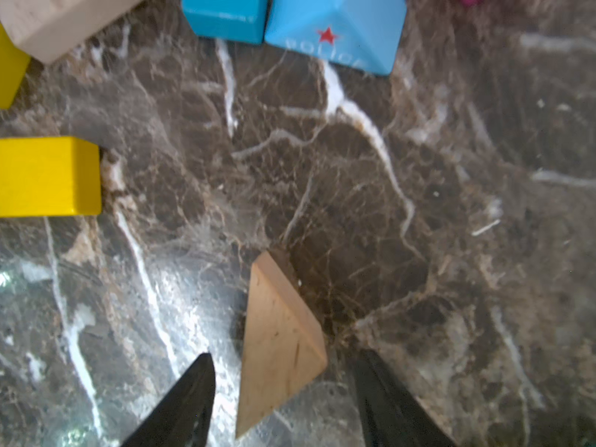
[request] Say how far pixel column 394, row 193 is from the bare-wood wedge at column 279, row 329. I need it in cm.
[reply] 7.1
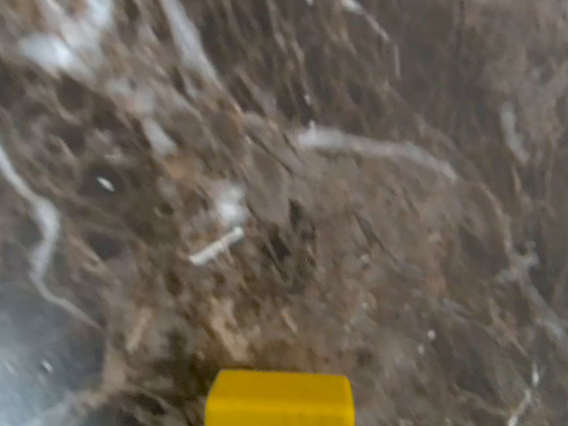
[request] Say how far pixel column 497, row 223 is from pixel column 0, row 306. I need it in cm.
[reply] 11.3
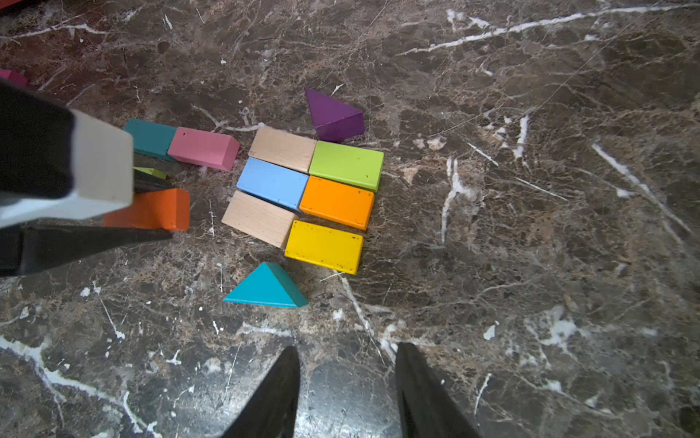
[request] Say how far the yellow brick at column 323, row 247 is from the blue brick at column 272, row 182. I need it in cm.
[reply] 7.2
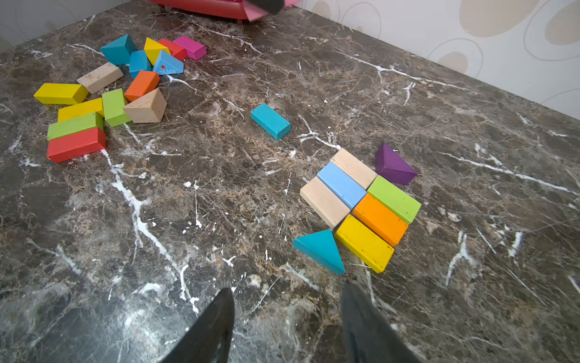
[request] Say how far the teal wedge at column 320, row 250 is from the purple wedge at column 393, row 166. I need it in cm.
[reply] 14.1
